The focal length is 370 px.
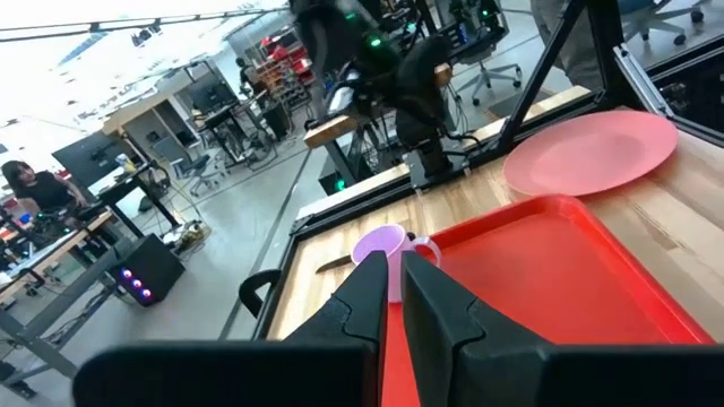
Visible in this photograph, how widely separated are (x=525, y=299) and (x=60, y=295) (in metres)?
3.628

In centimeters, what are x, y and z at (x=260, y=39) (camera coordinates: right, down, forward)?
(-153.5, -248.5, 540.4)

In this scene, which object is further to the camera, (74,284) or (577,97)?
(74,284)

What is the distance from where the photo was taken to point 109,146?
3.919 metres

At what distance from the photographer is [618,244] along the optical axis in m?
0.410

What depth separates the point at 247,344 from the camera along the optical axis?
36 mm

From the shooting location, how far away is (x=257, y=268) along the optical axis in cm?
288.5

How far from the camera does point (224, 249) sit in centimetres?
356.8

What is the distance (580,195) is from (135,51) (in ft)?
19.364

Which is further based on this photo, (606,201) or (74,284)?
(74,284)

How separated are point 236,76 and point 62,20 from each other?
6.676 ft

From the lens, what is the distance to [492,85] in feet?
10.241

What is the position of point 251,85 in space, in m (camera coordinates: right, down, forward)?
(-1.702, -1.833, 5.522)

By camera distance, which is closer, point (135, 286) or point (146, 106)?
point (135, 286)

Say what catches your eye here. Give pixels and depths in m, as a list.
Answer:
- tray [498,283]: 0.482 m

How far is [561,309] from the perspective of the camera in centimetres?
40.7

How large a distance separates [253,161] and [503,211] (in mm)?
5711

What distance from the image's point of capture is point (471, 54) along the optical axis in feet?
6.584
